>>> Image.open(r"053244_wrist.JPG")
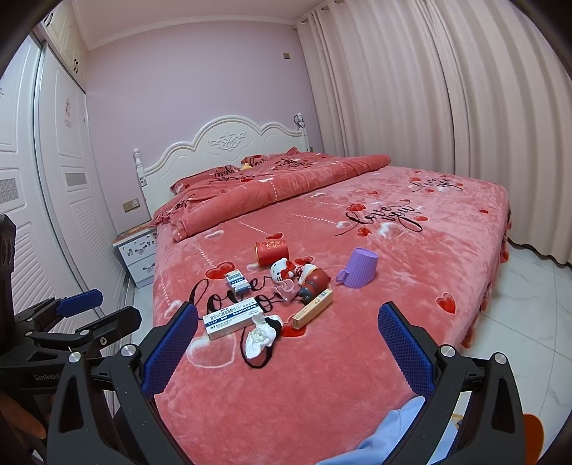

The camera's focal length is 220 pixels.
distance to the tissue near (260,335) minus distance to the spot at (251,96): -1.664 metres
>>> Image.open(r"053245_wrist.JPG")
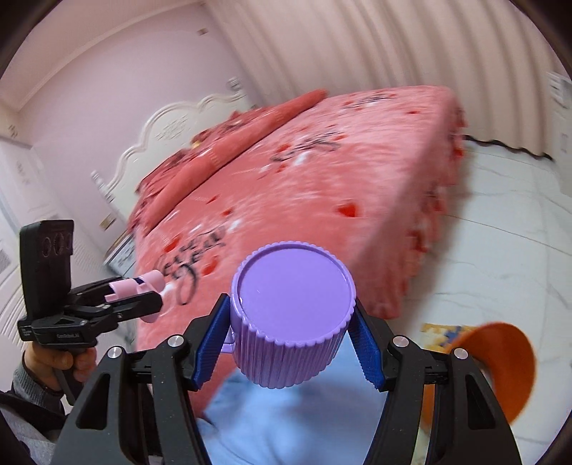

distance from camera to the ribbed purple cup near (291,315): 0.083 metres
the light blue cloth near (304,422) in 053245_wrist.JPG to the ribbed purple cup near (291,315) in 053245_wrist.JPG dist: 0.172 metres
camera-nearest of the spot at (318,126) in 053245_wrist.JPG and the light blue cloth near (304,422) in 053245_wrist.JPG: The light blue cloth near (304,422) in 053245_wrist.JPG
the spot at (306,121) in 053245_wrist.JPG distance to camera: 1.128 metres
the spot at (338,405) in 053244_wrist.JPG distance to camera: 0.223 metres
